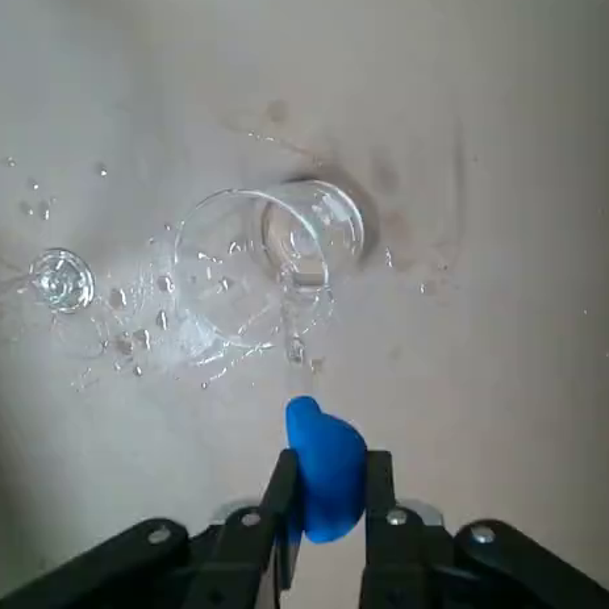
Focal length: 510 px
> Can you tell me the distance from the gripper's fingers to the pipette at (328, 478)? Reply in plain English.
0.8 inches.
